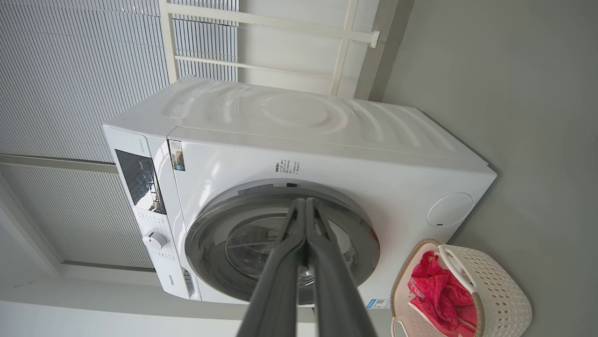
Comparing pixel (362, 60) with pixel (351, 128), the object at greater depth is pixel (362, 60).
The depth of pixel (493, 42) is 512 millimeters.
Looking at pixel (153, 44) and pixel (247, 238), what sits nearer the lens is pixel (247, 238).
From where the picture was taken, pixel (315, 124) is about 544 millimeters away.
